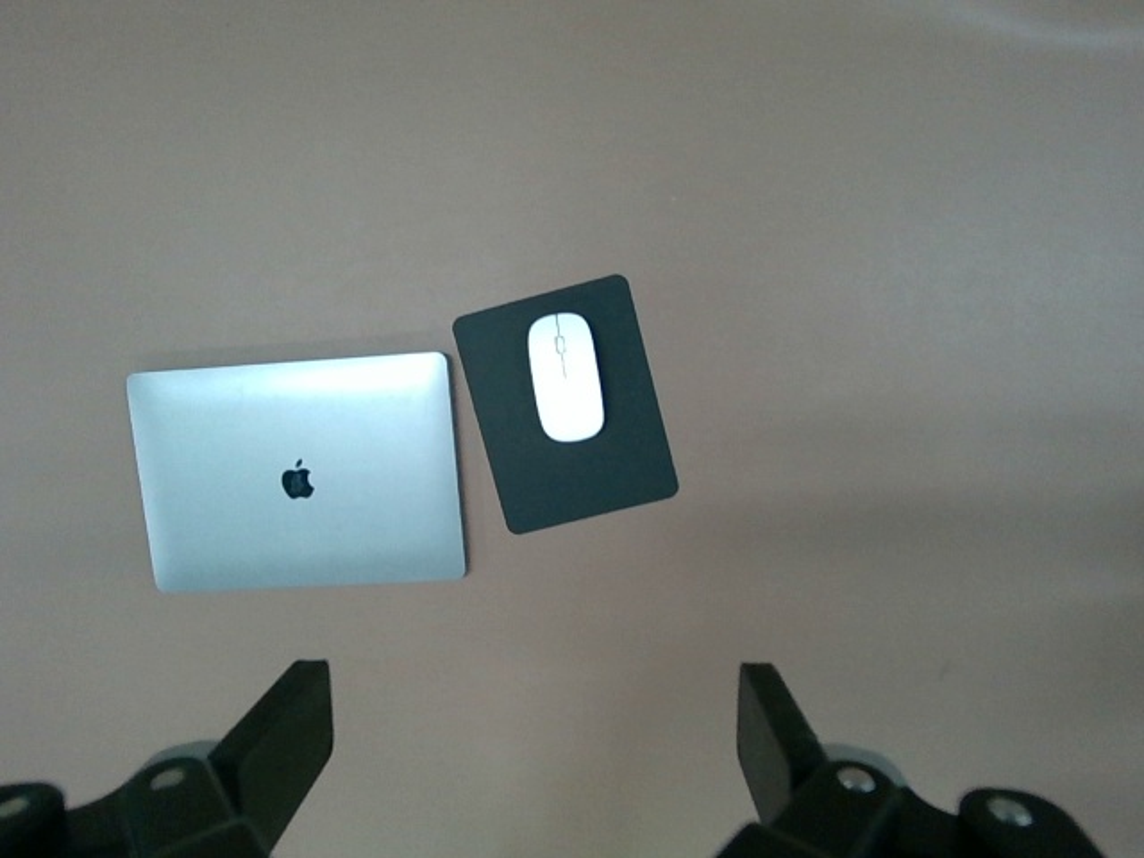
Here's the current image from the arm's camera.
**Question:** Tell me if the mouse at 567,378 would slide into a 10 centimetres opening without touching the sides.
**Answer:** Yes

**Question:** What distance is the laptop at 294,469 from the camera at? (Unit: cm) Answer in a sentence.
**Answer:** The camera is separated from the laptop at 294,469 by 64.3 centimetres.

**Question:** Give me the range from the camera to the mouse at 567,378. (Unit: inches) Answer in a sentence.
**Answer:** The estimated depth of the mouse at 567,378 from the camera is 24.0 inches.

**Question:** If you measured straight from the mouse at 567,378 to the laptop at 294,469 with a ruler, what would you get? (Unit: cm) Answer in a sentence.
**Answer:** Measured point to point, the mouse at 567,378 and the laptop at 294,469 are 27.0 centimetres apart.

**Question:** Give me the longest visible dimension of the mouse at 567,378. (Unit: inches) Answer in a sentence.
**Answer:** The maximum extent of the mouse at 567,378 is roughly 4.4 inches.

